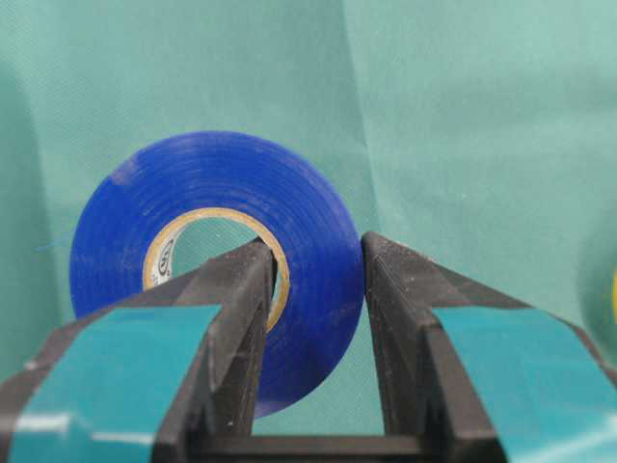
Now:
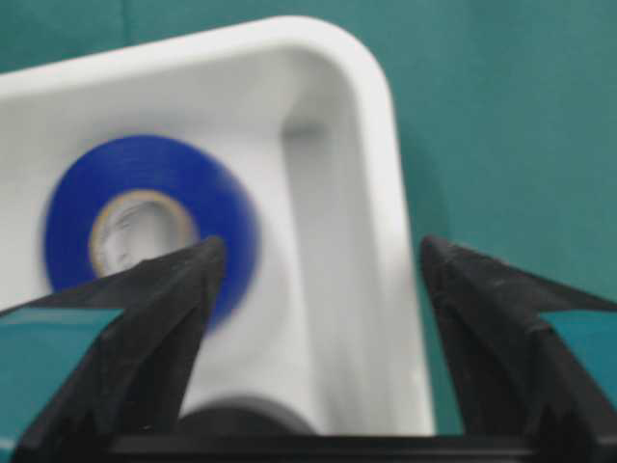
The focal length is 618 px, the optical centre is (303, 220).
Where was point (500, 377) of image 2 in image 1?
on the gripper
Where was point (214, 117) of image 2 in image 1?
out of view
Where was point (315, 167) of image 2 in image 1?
out of view
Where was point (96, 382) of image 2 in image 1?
on the gripper
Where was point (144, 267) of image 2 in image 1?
on the gripper
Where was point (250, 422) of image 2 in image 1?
out of view
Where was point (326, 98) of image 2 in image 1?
out of view
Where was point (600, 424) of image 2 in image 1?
on the gripper
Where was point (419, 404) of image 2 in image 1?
out of view
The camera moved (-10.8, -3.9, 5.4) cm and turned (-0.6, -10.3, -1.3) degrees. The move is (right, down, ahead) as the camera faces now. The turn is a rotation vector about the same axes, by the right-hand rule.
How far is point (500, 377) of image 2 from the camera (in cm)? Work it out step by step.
In image 1: it moves with the camera, so can't triangulate
Estimated depth ≈ 13.0 cm
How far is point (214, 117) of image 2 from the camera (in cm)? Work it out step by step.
In image 1: out of view, so can't triangulate
Estimated depth ≈ 22.1 cm
